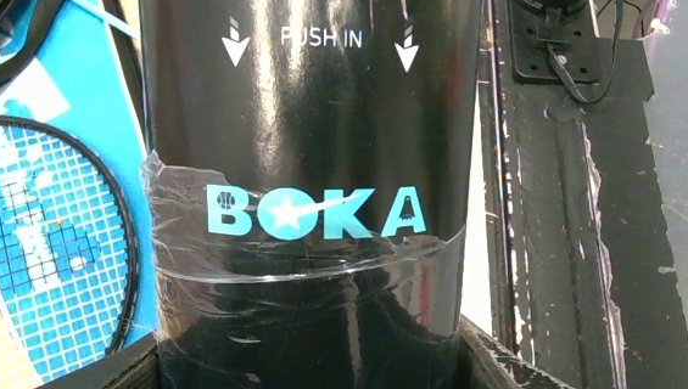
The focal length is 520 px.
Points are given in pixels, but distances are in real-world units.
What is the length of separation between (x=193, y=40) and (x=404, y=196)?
0.04 m

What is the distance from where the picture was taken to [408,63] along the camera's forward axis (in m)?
0.08

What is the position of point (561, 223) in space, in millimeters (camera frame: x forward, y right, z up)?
(369, 156, -21)

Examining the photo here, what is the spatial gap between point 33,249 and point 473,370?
0.33m

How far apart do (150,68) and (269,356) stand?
2.02 inches

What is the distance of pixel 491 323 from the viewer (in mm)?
337

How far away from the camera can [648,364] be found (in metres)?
0.32

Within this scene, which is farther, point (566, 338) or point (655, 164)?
point (655, 164)

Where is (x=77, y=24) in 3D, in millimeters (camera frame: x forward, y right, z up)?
(451, -222, 140)

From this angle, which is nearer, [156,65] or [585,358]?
[156,65]

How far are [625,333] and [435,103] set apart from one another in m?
0.31

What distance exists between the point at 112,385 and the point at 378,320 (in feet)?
0.15

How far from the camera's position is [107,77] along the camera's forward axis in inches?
16.72

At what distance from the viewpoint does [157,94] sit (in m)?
0.09

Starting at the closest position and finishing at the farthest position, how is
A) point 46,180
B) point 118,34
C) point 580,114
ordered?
point 46,180, point 580,114, point 118,34

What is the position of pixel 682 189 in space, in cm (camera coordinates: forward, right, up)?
(37.8, 24.9, 0.4)

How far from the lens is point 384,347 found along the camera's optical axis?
85mm

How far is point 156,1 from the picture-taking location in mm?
84

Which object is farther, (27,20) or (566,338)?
(27,20)

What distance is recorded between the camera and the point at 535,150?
400mm

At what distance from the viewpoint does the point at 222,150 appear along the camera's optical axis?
8.0 cm

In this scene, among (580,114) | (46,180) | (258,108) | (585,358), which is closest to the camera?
(258,108)

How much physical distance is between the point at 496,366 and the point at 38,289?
12.66 inches
